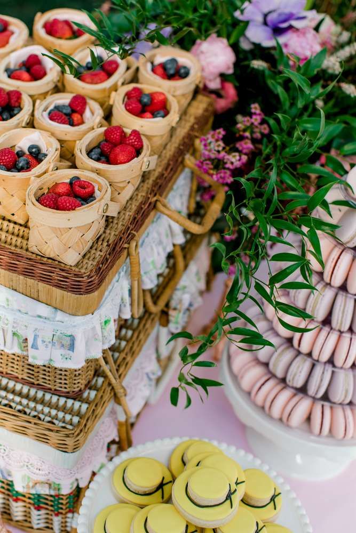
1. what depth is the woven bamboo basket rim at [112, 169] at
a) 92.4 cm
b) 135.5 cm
a) 92.4 cm
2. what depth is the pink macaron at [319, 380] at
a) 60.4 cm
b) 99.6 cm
b) 99.6 cm
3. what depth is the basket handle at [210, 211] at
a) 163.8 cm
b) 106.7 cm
b) 106.7 cm
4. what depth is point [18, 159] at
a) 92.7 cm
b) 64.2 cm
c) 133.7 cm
a) 92.7 cm
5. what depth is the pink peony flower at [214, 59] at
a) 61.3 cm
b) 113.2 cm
b) 113.2 cm
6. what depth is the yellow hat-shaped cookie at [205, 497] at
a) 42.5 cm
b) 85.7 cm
b) 85.7 cm
